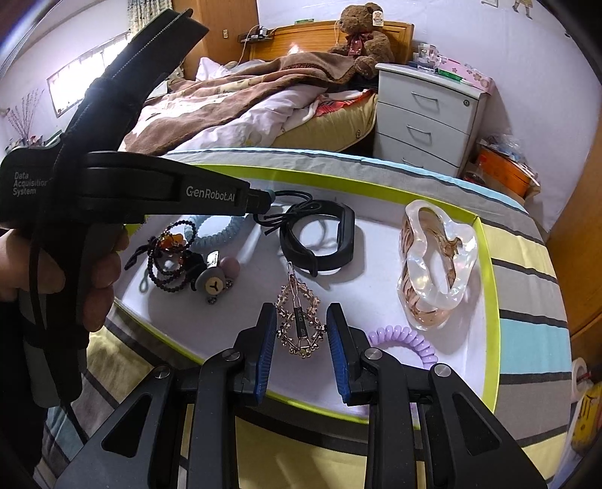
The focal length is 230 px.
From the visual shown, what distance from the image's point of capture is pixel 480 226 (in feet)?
0.439

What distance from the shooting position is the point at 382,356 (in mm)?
75

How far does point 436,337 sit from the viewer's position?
0.120m

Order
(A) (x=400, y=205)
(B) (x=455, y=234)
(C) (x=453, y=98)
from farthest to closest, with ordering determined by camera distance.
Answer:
(C) (x=453, y=98), (A) (x=400, y=205), (B) (x=455, y=234)

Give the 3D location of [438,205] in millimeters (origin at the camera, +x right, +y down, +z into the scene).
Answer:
(106, -36, 151)

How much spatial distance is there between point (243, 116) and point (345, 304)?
573 millimetres

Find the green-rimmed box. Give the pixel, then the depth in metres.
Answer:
(487, 265), 0.116 metres

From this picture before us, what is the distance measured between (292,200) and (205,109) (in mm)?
777

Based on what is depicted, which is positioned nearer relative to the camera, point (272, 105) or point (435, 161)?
point (272, 105)

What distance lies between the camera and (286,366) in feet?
0.386

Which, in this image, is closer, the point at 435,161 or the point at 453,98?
the point at 453,98

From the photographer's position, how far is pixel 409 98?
629 mm

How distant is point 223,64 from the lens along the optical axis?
4.571ft

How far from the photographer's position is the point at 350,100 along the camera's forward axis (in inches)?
29.30

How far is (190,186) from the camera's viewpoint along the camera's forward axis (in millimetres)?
76

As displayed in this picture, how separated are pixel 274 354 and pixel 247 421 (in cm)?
4.3

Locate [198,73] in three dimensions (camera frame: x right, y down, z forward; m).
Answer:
(-0.828, -1.480, 1.347)

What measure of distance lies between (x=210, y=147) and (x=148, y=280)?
1.342 ft
